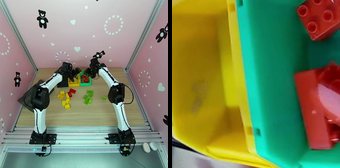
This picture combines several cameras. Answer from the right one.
Is the camera closer to the yellow plastic bin located at (197, 64) than to the green open plastic bin located at (269, 16)? (Y/N) N
What distance is the spot at (209, 13) from the camera at (inches)? Round it. Just the number. 11
Find the depth of the spot at (185, 96). Report lengths in inches. Round it. Just the number. 11
Distance from camera: which is greater, the spot at (286, 146) or the spot at (194, 145)? spot at (194, 145)
Judge whether the spot at (263, 104) lies more than 4 inches away from the camera. (Y/N) Y
How long would a straight line from the spot at (209, 13) to the yellow plastic bin located at (197, 64) be (inches)? Round it. Just the number. 2
